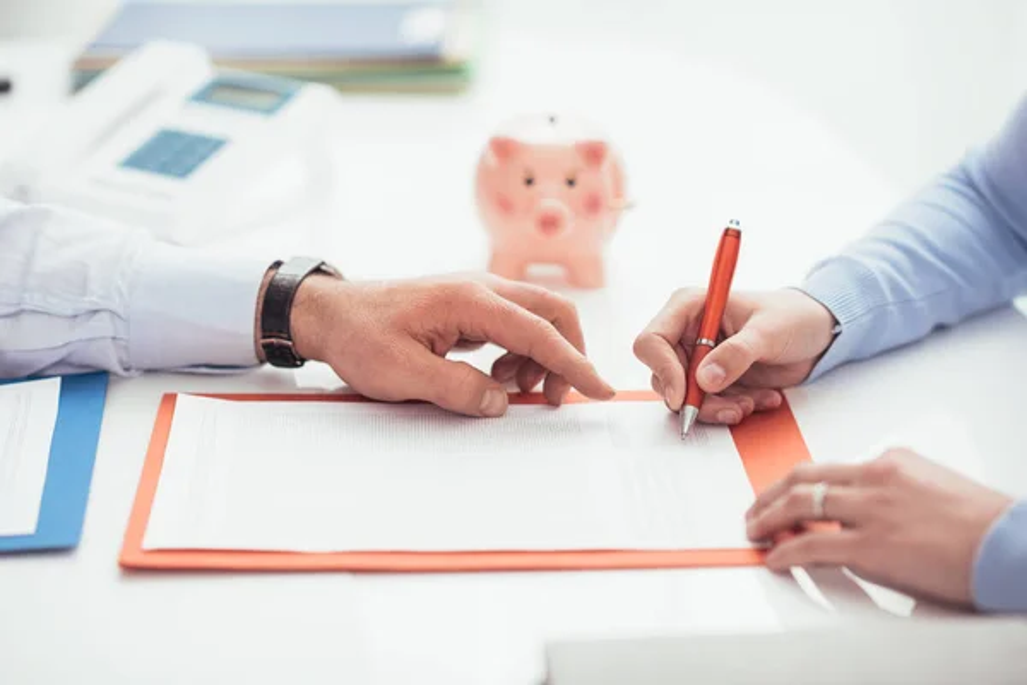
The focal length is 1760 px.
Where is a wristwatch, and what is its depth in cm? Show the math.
Location: (284, 309)
Edges: (269, 363), (300, 257)
Apparent size = sqrt((300 - 269)^2 + (363 - 257)^2) = 110 px
True size ≈ 5.8 cm
Distance = focal length * true size / apparent size = 1760 * 5.8 / 110 = 92.8 cm
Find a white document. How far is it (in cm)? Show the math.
Location: (442, 478)
Edges: (165, 478), (750, 488)
Apparent size = sqrt((750 - 165)^2 + (488 - 478)^2) = 585 px
True size ≈ 27.9 cm
Distance = focal length * true size / apparent size = 1760 * 27.9 / 585 = 83.9 cm
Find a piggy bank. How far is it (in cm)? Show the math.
Location: (550, 197)
Edges: (538, 115), (569, 283)
Apparent size = sqrt((569 - 538)^2 + (283 - 115)^2) = 171 px
True size ≈ 9.6 cm
Distance = focal length * true size / apparent size = 1760 * 9.6 / 171 = 98.8 cm
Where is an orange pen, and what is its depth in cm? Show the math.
Location: (711, 319)
Edges: (682, 437), (735, 221)
Apparent size = sqrt((735 - 682)^2 + (437 - 221)^2) = 222 px
True size ≈ 11.4 cm
Distance = focal length * true size / apparent size = 1760 * 11.4 / 222 = 90.4 cm
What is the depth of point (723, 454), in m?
0.86
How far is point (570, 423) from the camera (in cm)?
88.5
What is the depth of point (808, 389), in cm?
91.9
